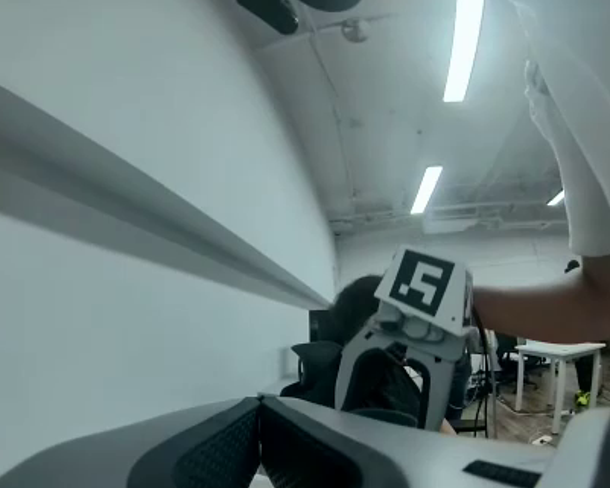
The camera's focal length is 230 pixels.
Query: When you look at this photo, can you tell me which of the two, the surface at column 98, row 277 or the surface at column 314, row 278, is positioned farther away from the camera that took it?
(A) the surface at column 314, row 278 (B) the surface at column 98, row 277
Result: (A) the surface at column 314, row 278
Query: Pick the nearer of the surface at column 277, row 312 and the surface at column 274, row 91.
(A) the surface at column 274, row 91 (B) the surface at column 277, row 312
Result: (B) the surface at column 277, row 312
Query: Depth to the surface at column 110, row 310, please.
(A) 0.47 meters (B) 0.77 meters (C) 1.26 meters
Result: (A) 0.47 meters
Query: What is the distance between the camera and the surface at column 308, row 300?
(A) 5.64 meters (B) 2.74 meters
Result: (B) 2.74 meters
Query: how far away is the surface at column 362, row 250 from the camera in this shot
(A) 4.90 meters (B) 20.85 meters (C) 7.95 meters (D) 12.87 meters
Result: (A) 4.90 meters
Query: The surface at column 110, row 310 is how far from the surface at column 277, row 312?
(A) 2.15 meters (B) 3.39 meters (C) 1.36 meters (D) 5.35 meters
Result: (C) 1.36 meters
